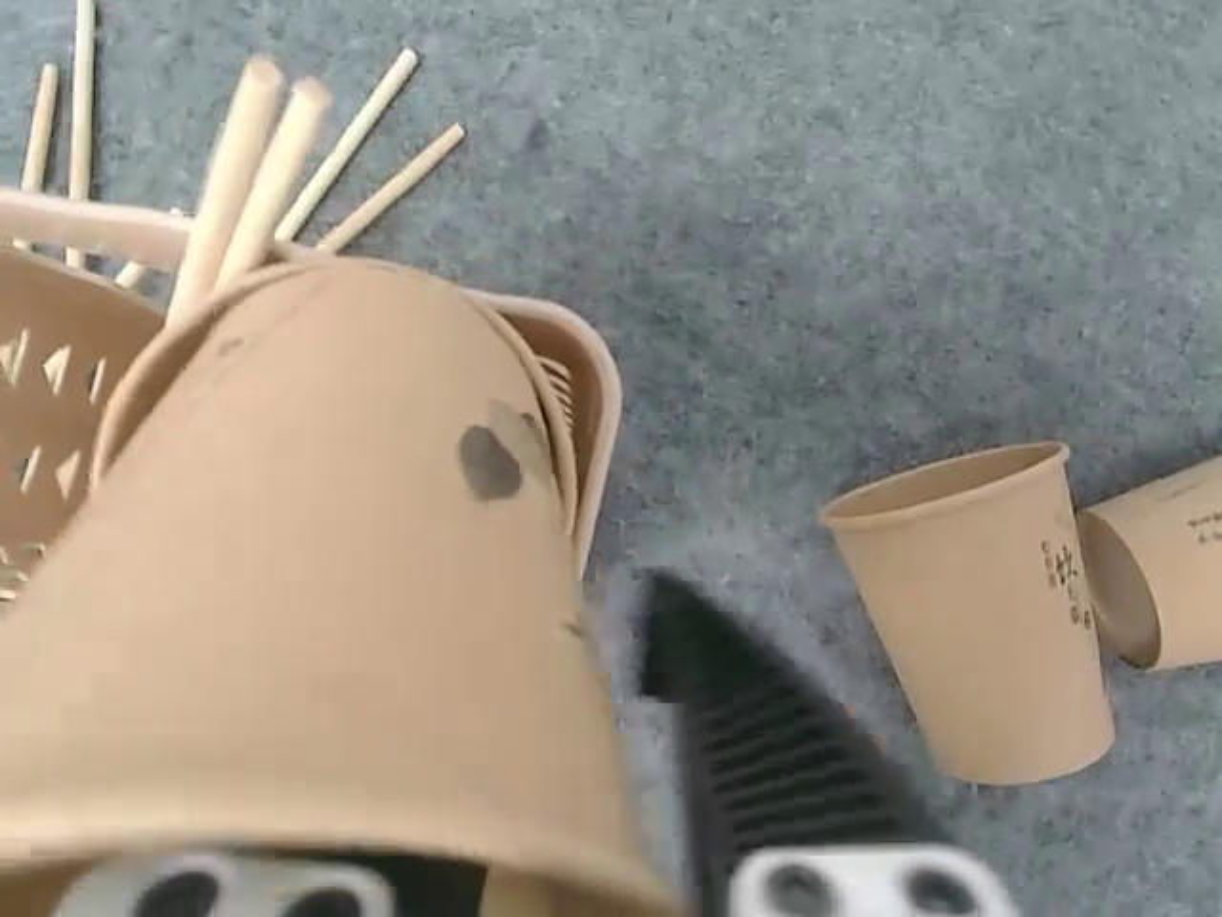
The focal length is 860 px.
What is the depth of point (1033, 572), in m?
0.235
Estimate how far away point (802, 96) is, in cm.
32.4
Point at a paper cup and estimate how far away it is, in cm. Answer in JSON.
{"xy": [961, 553], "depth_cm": 23.7}
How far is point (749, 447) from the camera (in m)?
0.305
